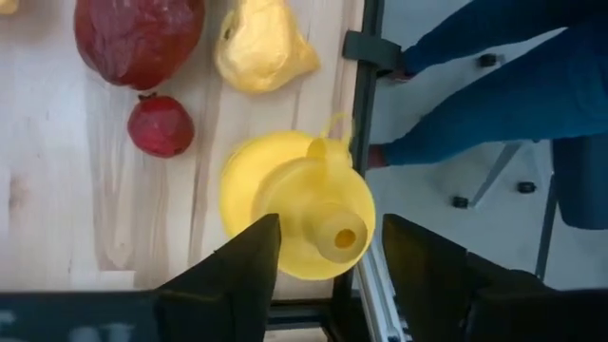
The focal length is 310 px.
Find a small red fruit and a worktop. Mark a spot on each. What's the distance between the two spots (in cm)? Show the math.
Small red fruit: at (161, 125), depth ≈ 22.3 cm
Worktop: at (57, 190), depth ≈ 24.1 cm
Gap across the image ≈ 10.3 cm
Depth gap = 24.1 − 22.3 = 1.8 cm
Straight-line distance = √(gap across the image² + depth gap²) = √(10.3² + 1.8²) = 10.5 cm
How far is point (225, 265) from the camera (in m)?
0.068
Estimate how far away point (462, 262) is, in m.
0.069
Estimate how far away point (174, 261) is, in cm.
27.2
